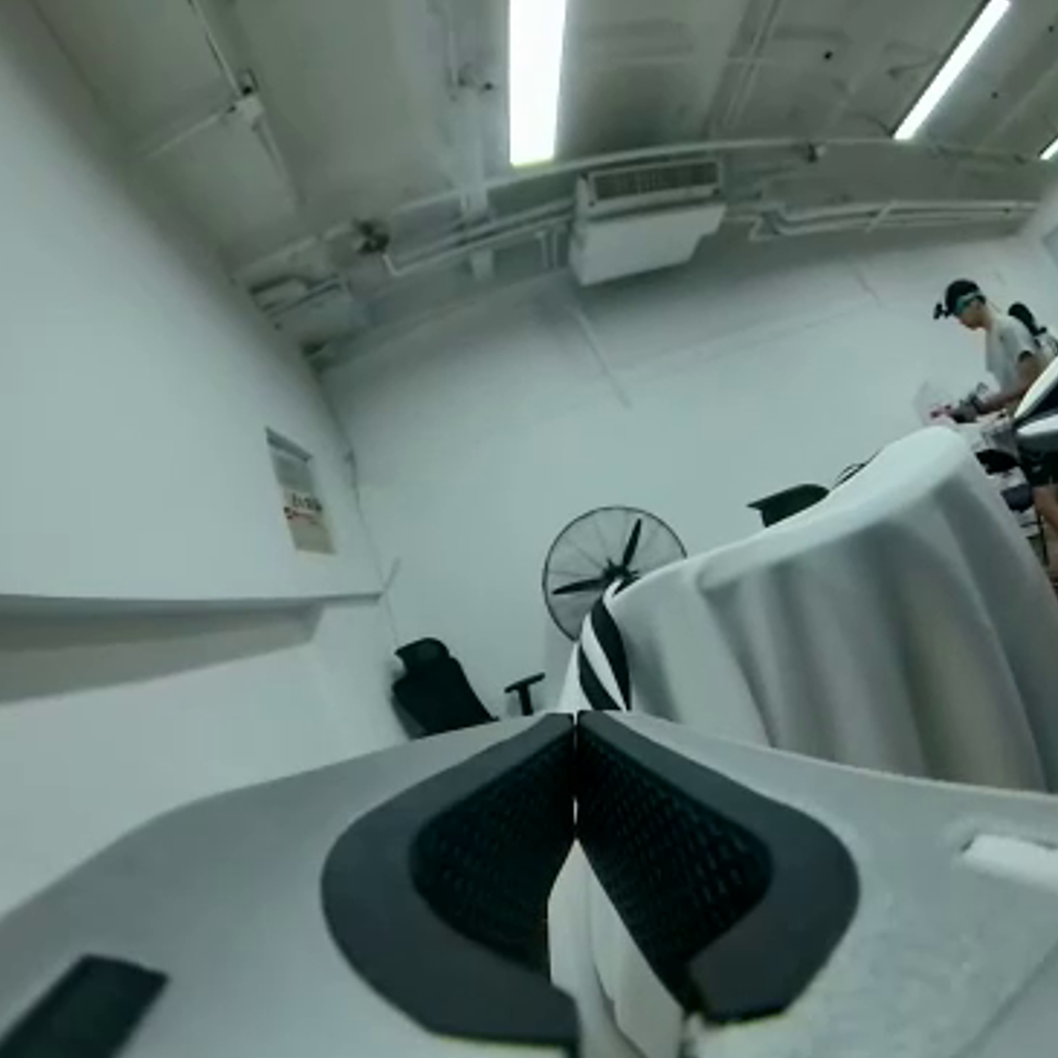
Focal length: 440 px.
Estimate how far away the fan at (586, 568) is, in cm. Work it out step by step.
True size ≈ 76.6 cm
Edges: (545, 600), (656, 516)
Size in the image = √((656 - 545)² + (600 - 516)²) = 139 px
Depth = focal length × true size / size in the image = 440 × 76.6 / 139 = 242.5 cm
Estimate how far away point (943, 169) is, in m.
3.509
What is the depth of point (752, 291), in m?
3.293
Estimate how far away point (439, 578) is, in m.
2.523
